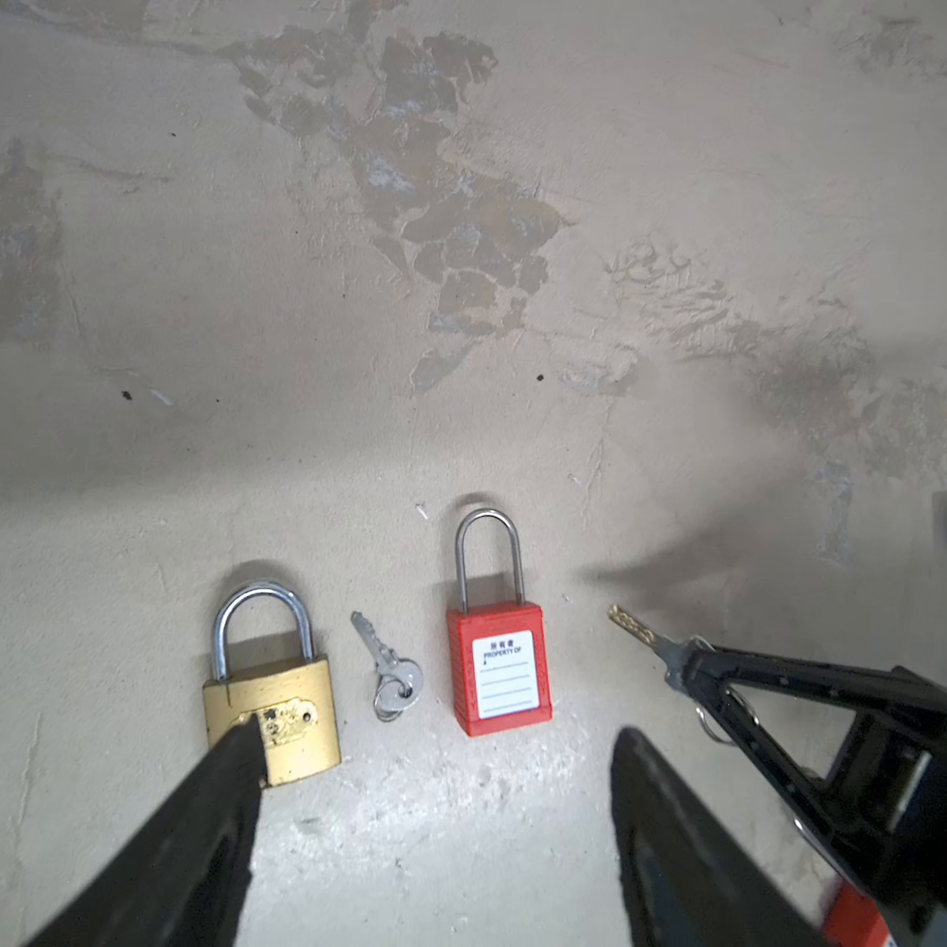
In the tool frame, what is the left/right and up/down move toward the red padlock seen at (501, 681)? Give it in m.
The sideways and vertical offset from the gripper's axis to the red padlock seen at (501, 681) is 0.03 m to the right and 0.09 m down.
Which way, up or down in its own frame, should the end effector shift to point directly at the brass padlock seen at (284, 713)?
For pointing at the brass padlock seen at (284, 713), the required vertical shift in the gripper's frame is down.
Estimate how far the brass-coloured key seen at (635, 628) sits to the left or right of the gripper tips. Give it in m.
Roughly 0.09 m to the right.
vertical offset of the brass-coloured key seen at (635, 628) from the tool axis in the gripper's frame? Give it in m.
Move the gripper 0.09 m down.
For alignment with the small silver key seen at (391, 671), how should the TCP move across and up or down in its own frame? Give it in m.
You'd move 0.02 m to the left and 0.09 m down.
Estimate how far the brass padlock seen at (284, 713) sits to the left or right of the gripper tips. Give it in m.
Roughly 0.06 m to the left.
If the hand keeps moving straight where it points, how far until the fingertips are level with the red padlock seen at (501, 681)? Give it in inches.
The red padlock seen at (501, 681): 4 in.
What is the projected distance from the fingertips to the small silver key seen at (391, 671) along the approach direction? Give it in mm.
Still 106 mm.
